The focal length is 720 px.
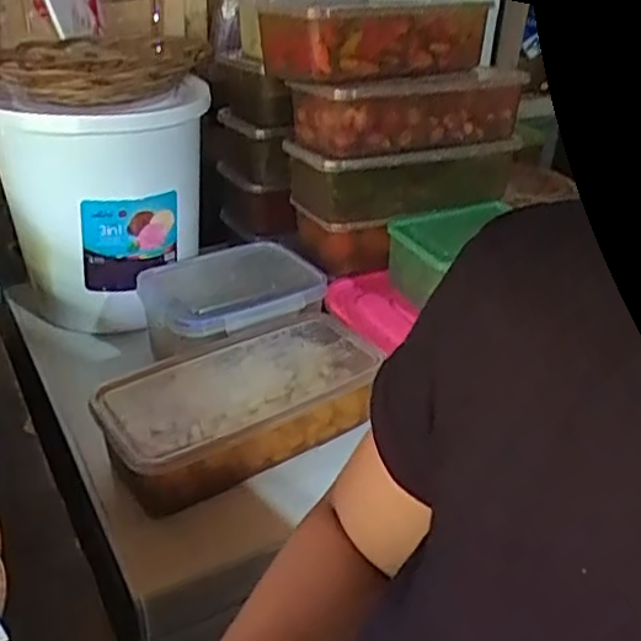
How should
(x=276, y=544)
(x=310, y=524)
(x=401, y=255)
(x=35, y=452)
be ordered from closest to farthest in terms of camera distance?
(x=310, y=524) < (x=35, y=452) < (x=276, y=544) < (x=401, y=255)

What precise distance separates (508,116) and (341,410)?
381mm

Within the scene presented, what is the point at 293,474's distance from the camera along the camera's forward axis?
0.643m

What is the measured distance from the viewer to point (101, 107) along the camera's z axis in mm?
718

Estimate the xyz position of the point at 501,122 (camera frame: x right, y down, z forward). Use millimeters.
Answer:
(197, -216, 781)

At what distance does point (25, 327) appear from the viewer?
2.682 ft

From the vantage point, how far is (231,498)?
2.025 ft

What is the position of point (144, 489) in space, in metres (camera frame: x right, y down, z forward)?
(-0.136, 0.130, 0.554)

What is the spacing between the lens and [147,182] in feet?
2.454

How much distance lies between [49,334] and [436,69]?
20.45 inches

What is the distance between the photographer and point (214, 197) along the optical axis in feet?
3.107

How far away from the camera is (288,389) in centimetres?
67.3

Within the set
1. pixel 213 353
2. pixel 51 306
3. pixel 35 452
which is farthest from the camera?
pixel 51 306

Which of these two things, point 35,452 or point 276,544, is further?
point 276,544

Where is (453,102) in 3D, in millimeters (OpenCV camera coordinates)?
(137, -225, 741)

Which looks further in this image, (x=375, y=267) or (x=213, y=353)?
(x=375, y=267)

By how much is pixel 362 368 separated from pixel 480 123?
1.006 feet

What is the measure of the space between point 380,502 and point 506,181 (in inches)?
20.77

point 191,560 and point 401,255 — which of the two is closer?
point 191,560

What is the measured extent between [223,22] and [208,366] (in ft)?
1.767

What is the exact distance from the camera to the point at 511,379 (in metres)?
0.498

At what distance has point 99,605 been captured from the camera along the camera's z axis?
16.17 inches

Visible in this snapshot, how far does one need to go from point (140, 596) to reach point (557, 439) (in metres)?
0.321
